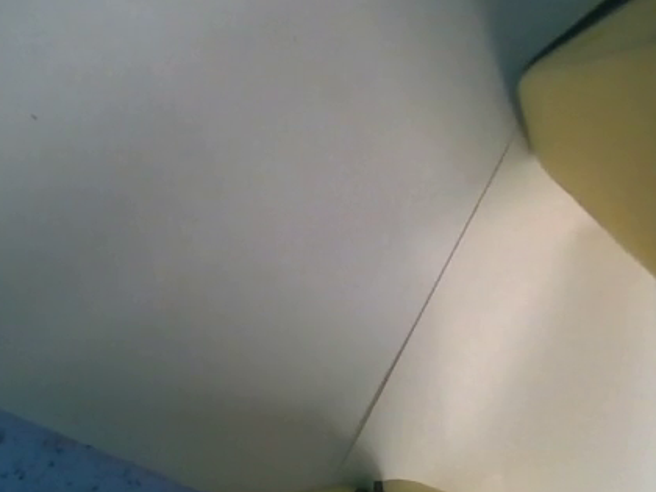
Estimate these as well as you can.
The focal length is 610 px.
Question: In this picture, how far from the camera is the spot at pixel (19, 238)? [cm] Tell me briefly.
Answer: 7.1 cm.

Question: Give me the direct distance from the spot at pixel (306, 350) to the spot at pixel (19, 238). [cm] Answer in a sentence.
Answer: It's about 3.8 cm.

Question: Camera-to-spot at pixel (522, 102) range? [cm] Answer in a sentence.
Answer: The spot at pixel (522, 102) sits about 8.7 cm away.

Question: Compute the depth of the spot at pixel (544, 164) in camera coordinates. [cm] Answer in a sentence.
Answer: The depth is 8.9 cm.

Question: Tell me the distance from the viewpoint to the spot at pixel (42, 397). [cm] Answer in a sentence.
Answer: The camera is 7.3 cm from the spot at pixel (42, 397).

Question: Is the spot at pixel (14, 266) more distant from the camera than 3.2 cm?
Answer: yes

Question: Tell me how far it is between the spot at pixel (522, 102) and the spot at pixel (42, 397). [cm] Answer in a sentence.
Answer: They're about 7.4 cm apart.

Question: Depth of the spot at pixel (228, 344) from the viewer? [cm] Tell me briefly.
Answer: 8.0 cm, roughly.

